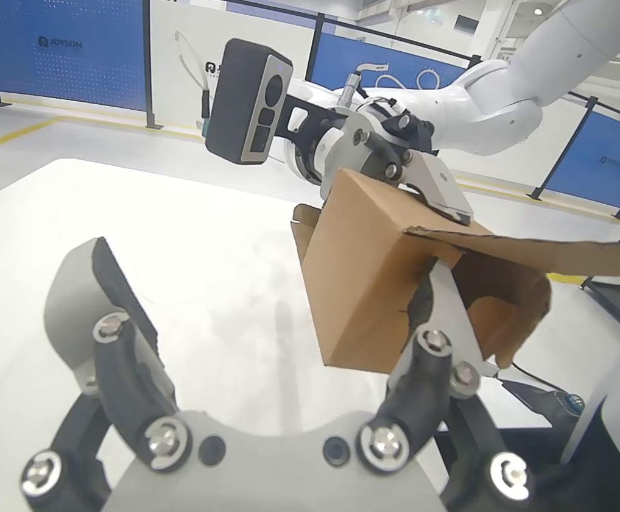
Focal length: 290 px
Query: Compared with the spot at (225, 266), is the spot at (321, 47) farther from the camera?
Result: yes
Query: How far does the spot at (100, 127) lie from the point of view of this shot?
Result: From the lens, the spot at (100, 127) is about 2.37 meters away.
Query: What's the 3D distance the spot at (100, 127) to the spot at (427, 180)?
Result: The distance from the spot at (100, 127) to the spot at (427, 180) is 3.16 meters.
Query: How far is the spot at (109, 88) to the spot at (257, 152)?
Result: Between the spot at (109, 88) and the spot at (257, 152), the distance is 3.23 meters.
Query: the depth at the spot at (527, 12)?
Result: The camera is separated from the spot at (527, 12) by 4.29 meters.
Query: I want to know how far the spot at (257, 152) is from the camera.
Result: The range from the camera to the spot at (257, 152) is 0.19 meters.
Query: The spot at (109, 88) — depth?
Result: Relative to the camera, the spot at (109, 88) sits at a depth of 2.40 meters.
